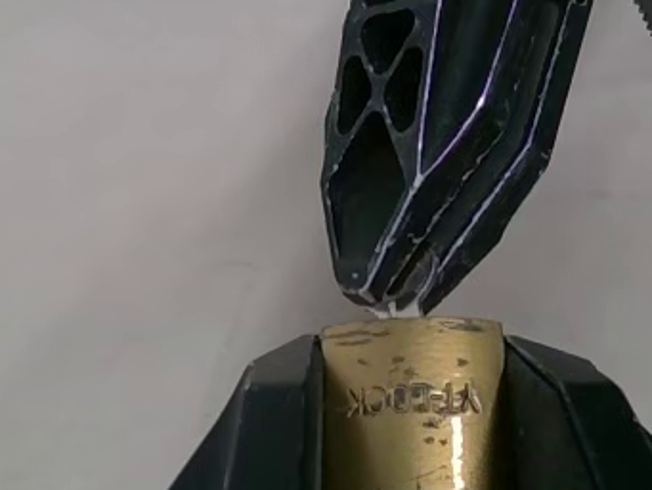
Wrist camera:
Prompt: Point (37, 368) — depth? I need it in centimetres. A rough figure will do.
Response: 19

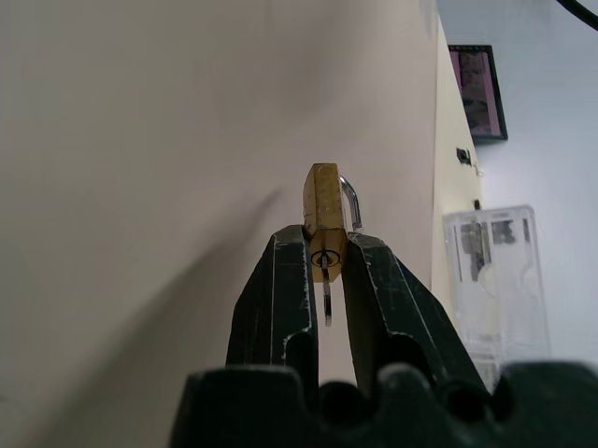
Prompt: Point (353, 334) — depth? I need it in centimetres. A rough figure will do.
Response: 8

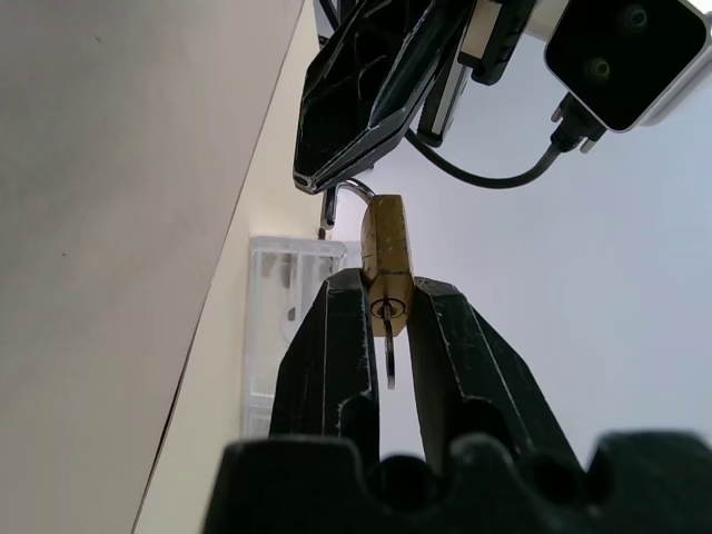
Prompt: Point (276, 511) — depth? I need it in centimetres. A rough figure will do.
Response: 5

